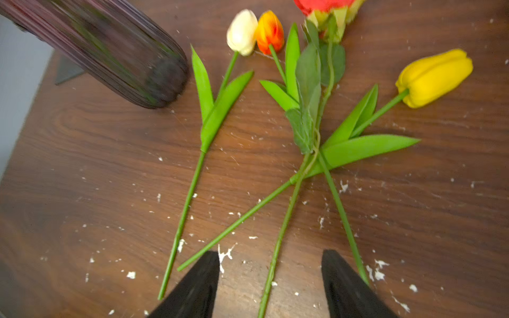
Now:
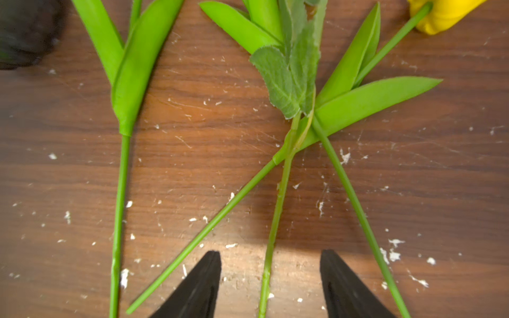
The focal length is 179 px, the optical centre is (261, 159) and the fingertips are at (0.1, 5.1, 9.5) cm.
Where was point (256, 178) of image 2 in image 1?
[276, 191]
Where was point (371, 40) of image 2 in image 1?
[365, 108]
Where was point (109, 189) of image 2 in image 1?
[186, 183]
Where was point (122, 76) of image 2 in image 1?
[209, 118]
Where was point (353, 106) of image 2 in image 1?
[348, 151]
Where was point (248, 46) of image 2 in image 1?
[283, 106]
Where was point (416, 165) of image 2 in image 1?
[402, 202]
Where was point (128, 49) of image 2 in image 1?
[216, 103]
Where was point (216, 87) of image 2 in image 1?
[261, 129]
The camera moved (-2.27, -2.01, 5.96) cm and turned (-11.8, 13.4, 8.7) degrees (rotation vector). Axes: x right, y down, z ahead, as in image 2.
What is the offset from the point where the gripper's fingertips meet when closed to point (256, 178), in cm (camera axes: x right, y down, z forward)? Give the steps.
Same point in image 1: (276, 191)
Lens distortion: small
Corrected for the turn = (276, 191) rotated by (11.8, -13.4, -8.7) degrees = (236, 154)
Parallax in y = 154 - 178 = -24 px
Pixels from centre = 154 - 159 = -5 px
Depth = (focal length * move down - pixels from centre * move ahead) / parallax = (179 * (-2.01) - (-5) * 5.96) / (-24) = (-359.79 - (-29.8)) / (-24) = -329.99 / (-24) = 13.7 cm
Right of the camera = (x - centre x) * depth / focal length = (256 - 261) * 13.7 / 179 = -0.4 cm
Down from the camera = (y - centre y) * depth / focal length = (178 - 159) * 13.7 / 179 = 1.5 cm
Offset = (right, down, depth) - fingertips = (-0.4, 1.5, 13.7) - (0.1, 5.1, 9.5) = (-0.5, -3.6, 4.2) cm
Between the fingers? no
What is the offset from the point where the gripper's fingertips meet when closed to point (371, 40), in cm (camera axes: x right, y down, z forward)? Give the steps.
Same point in image 1: (365, 108)
Lens distortion: small
Corrected for the turn = (365, 108) rotated by (11.8, -13.4, -8.7) degrees = (310, 60)
Parallax in x = 310 - 371 = -61 px
Pixels from centre = 310 - 261 = 49 px
Depth = (focal length * move right - pixels from centre * move ahead) / parallax = (179 * (-2.27) - 49 * 5.96) / (-61) = (-406.33 - 292.04) / (-61) = -698.37 / (-61) = 11.4 cm
Right of the camera ~ 7.0 cm
Down from the camera ~ -7.1 cm
Offset = (right, down, depth) - fingertips = (7.0, -7.1, 11.4) - (0.1, 5.1, 9.5) = (6.9, -12.2, 1.9) cm
Between the fingers? no
